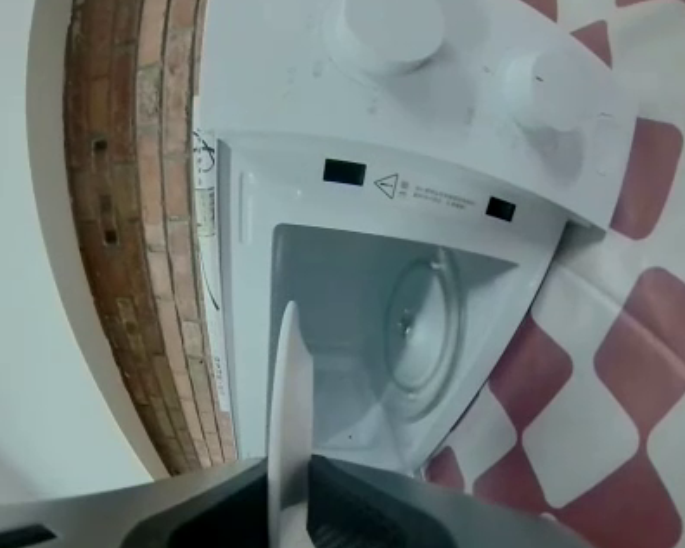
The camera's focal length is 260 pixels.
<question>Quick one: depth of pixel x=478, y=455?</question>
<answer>Depth: 0.219 m.</answer>
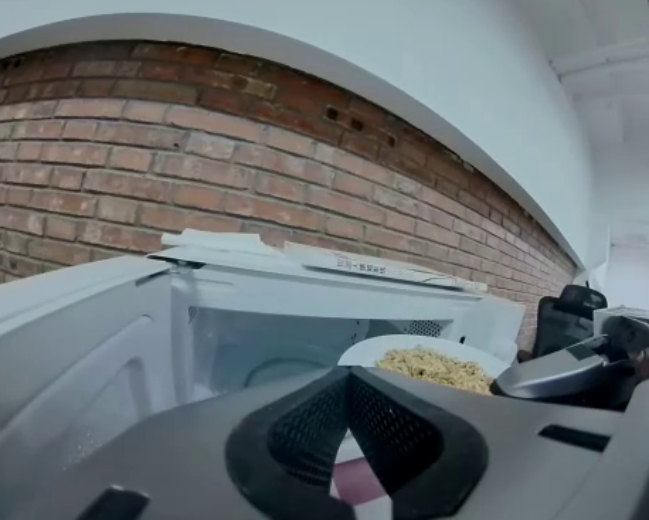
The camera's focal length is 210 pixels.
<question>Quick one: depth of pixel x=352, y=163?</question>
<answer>Depth: 0.541 m.</answer>
